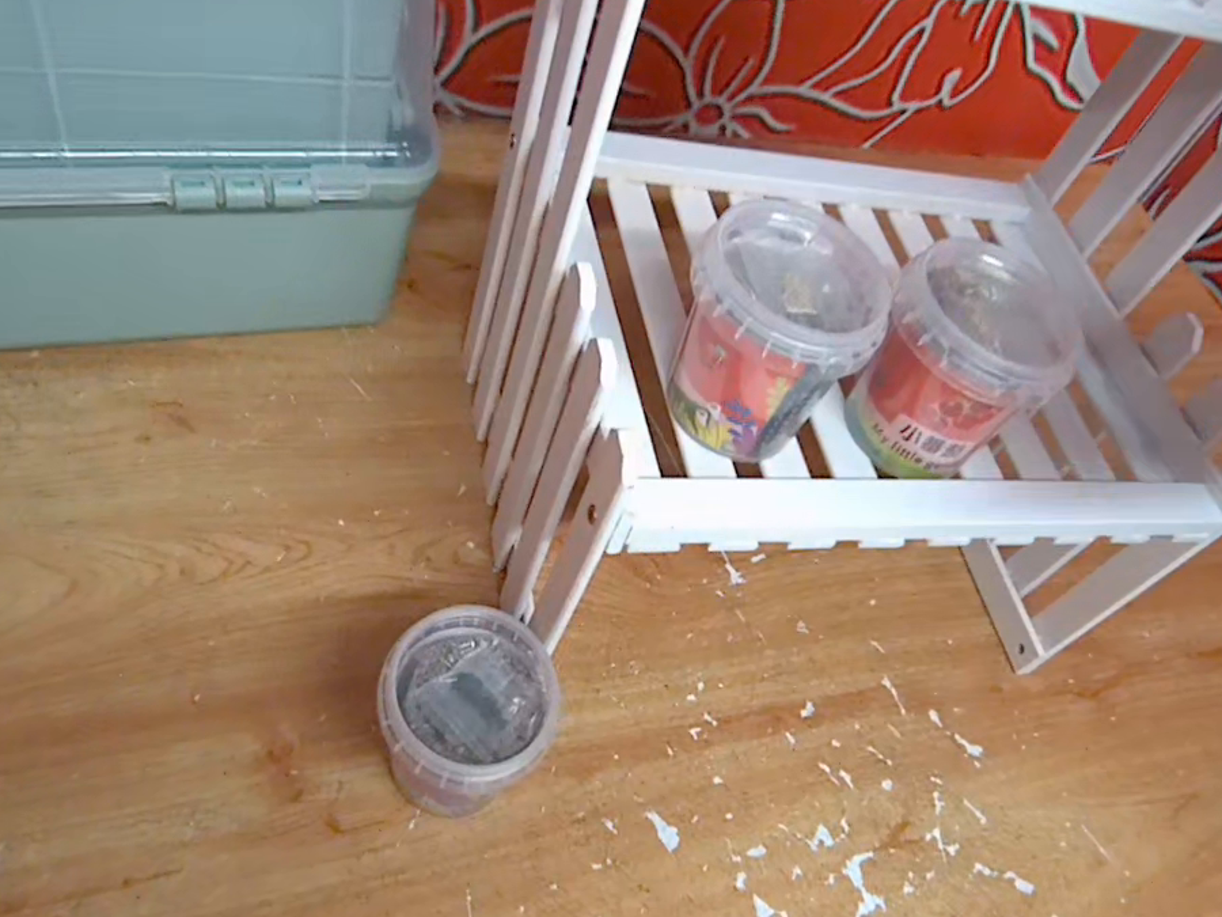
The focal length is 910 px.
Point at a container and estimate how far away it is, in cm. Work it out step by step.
Position in the image: (784, 333)
Opposite edges: (691, 267), (831, 386)
Apparent span = √((831 - 691)² + (386 - 267)²) = 184 px
Real span ≈ 6.0 cm
Distance = focal length × real span / apparent span = 910 × 6.0 / 184 = 29.7 cm
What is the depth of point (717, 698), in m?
0.448
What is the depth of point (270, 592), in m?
0.418
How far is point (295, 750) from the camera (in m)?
0.384
